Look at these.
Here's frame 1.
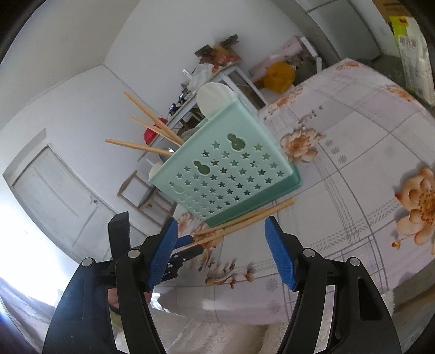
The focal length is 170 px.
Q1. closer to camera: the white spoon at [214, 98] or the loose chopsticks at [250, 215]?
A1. The white spoon

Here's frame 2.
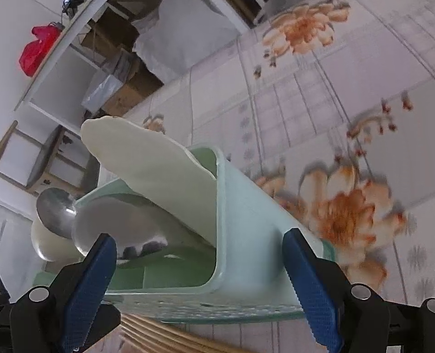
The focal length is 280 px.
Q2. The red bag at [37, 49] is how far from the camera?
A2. 1.039 meters

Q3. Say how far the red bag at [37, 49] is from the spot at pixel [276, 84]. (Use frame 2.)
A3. 1.293 meters

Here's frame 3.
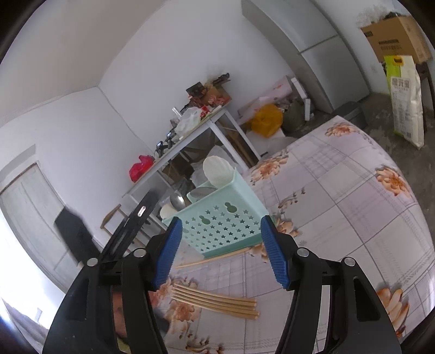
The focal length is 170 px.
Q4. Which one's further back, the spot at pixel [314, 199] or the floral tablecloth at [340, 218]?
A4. The spot at pixel [314, 199]

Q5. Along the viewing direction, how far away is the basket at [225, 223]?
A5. 0.274 meters

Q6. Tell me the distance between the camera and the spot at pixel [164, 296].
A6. 0.306 meters

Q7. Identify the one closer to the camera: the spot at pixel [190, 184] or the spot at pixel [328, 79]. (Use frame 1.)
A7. The spot at pixel [190, 184]

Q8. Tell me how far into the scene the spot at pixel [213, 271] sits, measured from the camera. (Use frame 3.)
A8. 0.296 meters

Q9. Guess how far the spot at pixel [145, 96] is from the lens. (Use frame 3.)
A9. 2.115 meters

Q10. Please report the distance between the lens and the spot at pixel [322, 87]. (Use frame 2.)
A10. 0.262 meters

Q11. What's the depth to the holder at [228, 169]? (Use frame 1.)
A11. 0.208 meters

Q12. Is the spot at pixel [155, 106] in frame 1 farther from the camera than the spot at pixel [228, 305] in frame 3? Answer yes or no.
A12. Yes

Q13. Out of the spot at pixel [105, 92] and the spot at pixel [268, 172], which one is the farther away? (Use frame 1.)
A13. The spot at pixel [105, 92]

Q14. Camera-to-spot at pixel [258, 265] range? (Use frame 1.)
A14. 0.170 meters

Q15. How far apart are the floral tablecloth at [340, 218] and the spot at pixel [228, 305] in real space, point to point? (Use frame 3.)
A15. 0.227 meters

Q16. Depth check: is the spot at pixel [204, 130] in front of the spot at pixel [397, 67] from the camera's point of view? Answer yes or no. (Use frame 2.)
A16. No

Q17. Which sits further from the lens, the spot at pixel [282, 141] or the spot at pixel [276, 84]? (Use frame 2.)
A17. The spot at pixel [276, 84]

